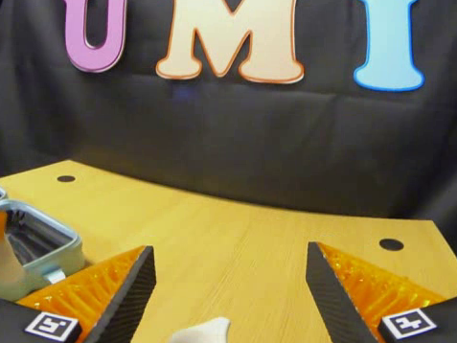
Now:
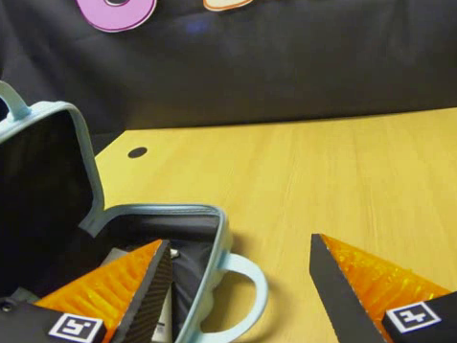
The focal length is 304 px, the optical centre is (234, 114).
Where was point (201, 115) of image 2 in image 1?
[128, 164]
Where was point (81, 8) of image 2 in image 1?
[66, 40]
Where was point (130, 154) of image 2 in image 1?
[59, 178]
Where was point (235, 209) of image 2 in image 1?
[104, 244]
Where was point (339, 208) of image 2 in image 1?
[190, 272]
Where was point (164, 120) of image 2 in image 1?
[102, 161]
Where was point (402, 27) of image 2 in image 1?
[329, 126]
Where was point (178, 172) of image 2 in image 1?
[85, 204]
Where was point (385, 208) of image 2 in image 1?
[233, 285]
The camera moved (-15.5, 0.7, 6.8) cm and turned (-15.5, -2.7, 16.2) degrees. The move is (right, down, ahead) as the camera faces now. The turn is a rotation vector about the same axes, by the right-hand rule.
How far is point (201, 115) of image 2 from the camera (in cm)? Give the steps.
Match in image 1: (128, 164)
Lens distortion: too large to triangulate
Depth ≈ 80.9 cm
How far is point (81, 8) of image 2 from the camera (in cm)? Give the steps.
Match in image 1: (66, 40)
Lens distortion: too large to triangulate
Depth ≈ 70.8 cm
